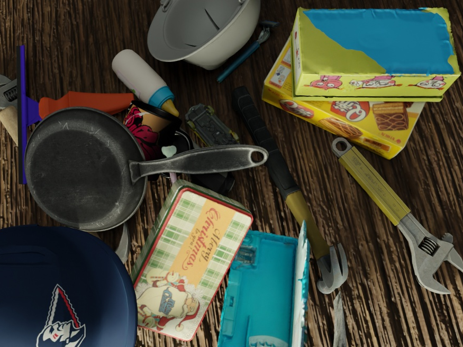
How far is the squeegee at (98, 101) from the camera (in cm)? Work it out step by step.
Opposite edges: (23, 44), (23, 183)
Actual span across the view: about 22.6 cm
Apparent span = 183 - 44 = 139 px
Focal length: about 490 px
Depth = focal length * actual span / apparent span = 490 * 22.6 / 139 = 79.7 cm
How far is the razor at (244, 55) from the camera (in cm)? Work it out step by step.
Opposite edges: (269, 20), (221, 82)
Actual span across the view: about 13.3 cm
Apparent span = sqrt((269 - 221)^2 + (82 - 20)^2) = 78 px
Depth = focal length * actual span / apparent span = 490 * 13.3 / 78 = 83.6 cm
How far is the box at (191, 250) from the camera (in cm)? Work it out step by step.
Opposite edges: (216, 192), (148, 329)
Actual span across the view: about 20.7 cm
Apparent span = sqrt((216 - 148)^2 + (329 - 192)^2) = 153 px
Depth = focal length * actual span / apparent span = 490 * 20.7 / 153 = 66.3 cm
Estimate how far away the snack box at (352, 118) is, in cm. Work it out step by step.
Opposite edges: (271, 67), (410, 134)
Actual span across the view: about 24.4 cm
Apparent span = sqrt((410 - 271)^2 + (134 - 67)^2) = 154 px
Depth = focal length * actual span / apparent span = 490 * 24.4 / 154 = 77.6 cm
